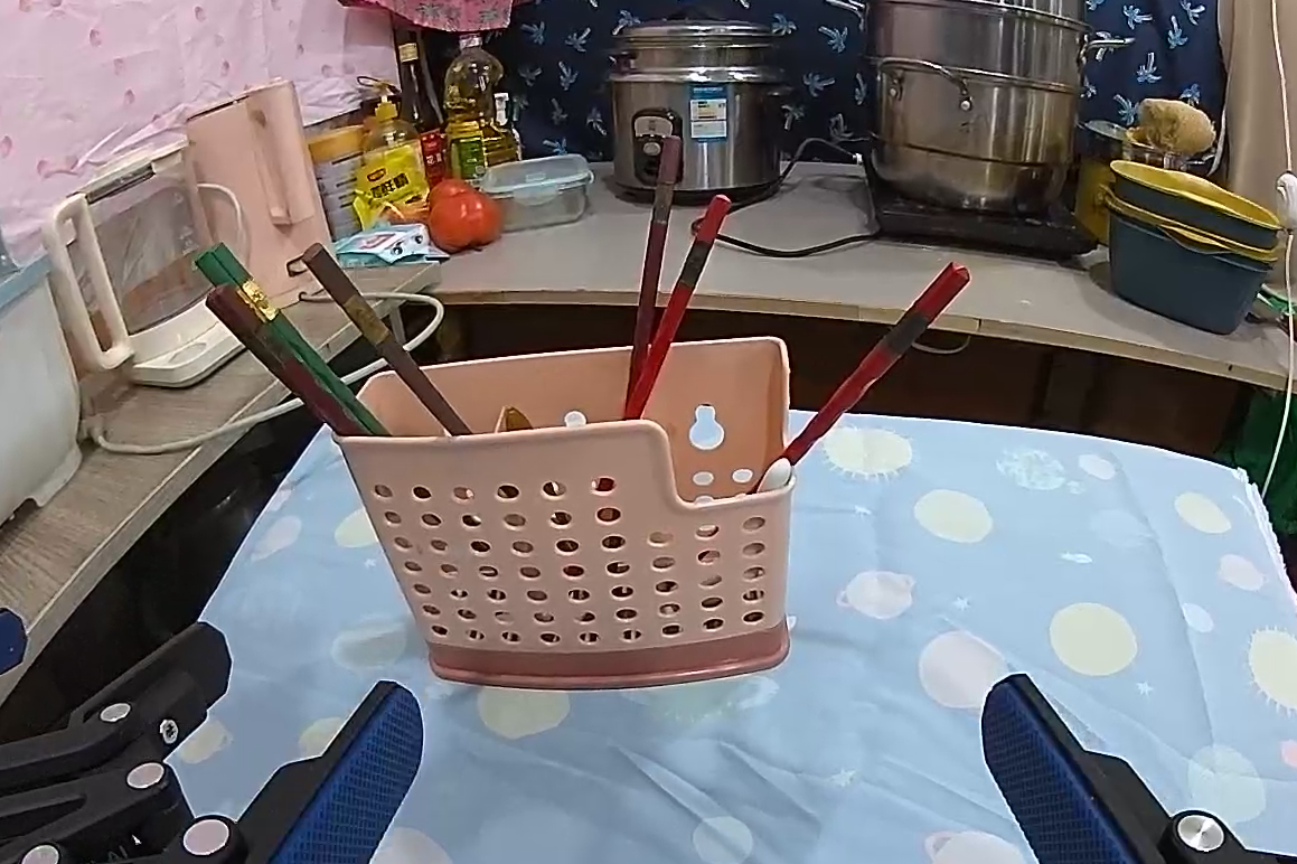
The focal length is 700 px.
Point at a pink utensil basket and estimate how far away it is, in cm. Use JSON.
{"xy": [564, 554], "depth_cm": 27.9}
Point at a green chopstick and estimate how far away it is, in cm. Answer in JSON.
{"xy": [216, 261], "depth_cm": 19.6}
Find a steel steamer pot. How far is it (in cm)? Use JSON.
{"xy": [980, 44], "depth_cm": 59.8}
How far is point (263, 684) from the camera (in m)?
0.325
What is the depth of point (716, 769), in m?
0.287
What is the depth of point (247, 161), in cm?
52.5
